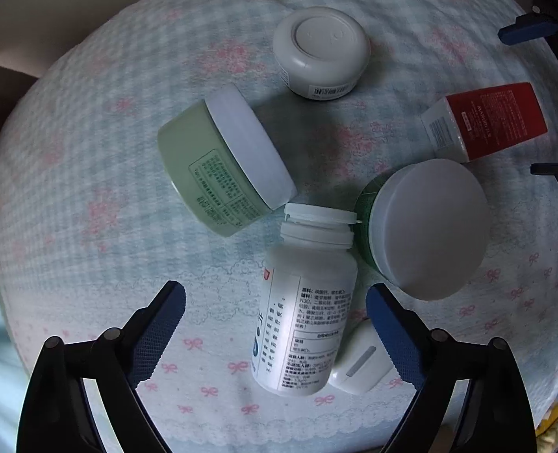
I want to know how far the small white jar at (322, 51) is from the white-lidded green jar at (427, 230). I need it in centimeters. Digits only.

10.4

Which one's nearer, the white-lidded green jar at (427, 230) or the white earbud case at (360, 366)?

white-lidded green jar

how far apart the white earbud case at (360, 366) and the white pill bottle at (301, 317)
I need it in centimeters. Digits only.

7.7

Estimate the true distance between the spot at (199, 252) and the spot at (275, 22). I need it in centimeters. Digits only.

18.6

